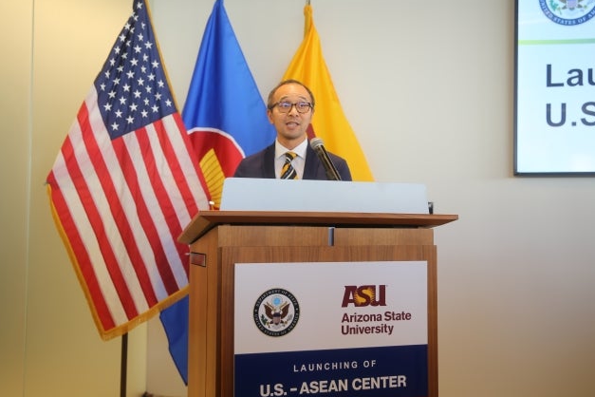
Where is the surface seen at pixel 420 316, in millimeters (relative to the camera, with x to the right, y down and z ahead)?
(291, 278, 1292)

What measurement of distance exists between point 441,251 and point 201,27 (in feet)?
5.98

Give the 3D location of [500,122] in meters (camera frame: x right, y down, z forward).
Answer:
(1.03, -0.38, 2.79)

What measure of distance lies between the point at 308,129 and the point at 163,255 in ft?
3.23

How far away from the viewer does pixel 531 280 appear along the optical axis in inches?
107

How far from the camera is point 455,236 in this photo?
2803 millimetres

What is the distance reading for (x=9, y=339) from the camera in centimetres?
226

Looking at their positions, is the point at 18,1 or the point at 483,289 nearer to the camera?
the point at 18,1

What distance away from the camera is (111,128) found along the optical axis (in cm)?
241

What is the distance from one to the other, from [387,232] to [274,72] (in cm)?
194

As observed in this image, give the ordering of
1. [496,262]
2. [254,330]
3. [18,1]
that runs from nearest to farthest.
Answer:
1. [254,330]
2. [18,1]
3. [496,262]

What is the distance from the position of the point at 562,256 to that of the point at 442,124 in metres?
0.88

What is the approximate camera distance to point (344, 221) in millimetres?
1267

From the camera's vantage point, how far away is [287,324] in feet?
3.94

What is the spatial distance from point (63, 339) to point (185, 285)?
2.05ft

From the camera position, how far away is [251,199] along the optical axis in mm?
1282

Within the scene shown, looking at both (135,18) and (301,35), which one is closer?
(135,18)

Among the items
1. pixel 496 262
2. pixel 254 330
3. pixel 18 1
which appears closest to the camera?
pixel 254 330

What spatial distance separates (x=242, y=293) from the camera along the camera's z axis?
118 cm

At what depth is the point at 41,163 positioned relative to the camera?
2404 mm

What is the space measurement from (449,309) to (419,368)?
1.60 meters

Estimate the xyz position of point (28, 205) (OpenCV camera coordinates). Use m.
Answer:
(-1.14, 0.03, 2.34)

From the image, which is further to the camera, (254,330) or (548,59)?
(548,59)
